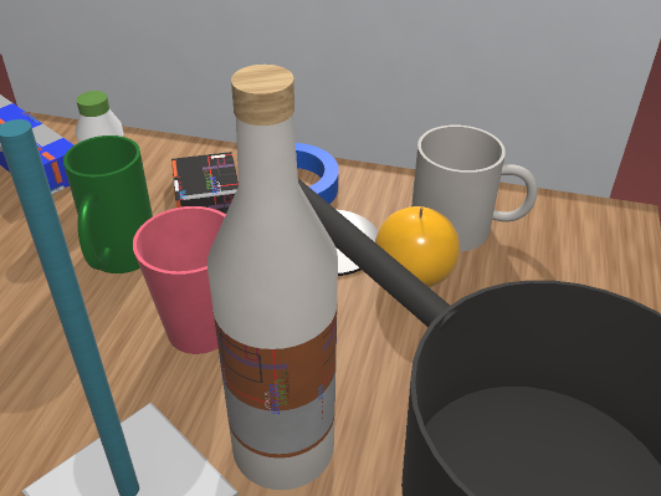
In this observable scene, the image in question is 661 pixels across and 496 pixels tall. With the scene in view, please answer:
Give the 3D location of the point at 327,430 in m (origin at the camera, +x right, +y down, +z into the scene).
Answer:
(-0.002, 0.125, 0.491)

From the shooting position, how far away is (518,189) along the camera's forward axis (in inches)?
30.68

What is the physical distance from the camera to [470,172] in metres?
0.64

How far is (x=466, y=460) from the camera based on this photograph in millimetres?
521

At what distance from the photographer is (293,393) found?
0.44 metres

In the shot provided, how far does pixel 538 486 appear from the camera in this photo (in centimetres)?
50.6

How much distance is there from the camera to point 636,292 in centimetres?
66.0

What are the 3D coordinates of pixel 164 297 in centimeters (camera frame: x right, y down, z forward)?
(-12.8, 3.8, 54.7)

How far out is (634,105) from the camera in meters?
0.99

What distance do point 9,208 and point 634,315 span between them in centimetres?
61.2

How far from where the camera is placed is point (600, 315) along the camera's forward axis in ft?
1.66

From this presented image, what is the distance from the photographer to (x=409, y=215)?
2.067 ft

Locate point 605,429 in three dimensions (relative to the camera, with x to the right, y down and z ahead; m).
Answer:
(0.207, 0.136, 0.543)
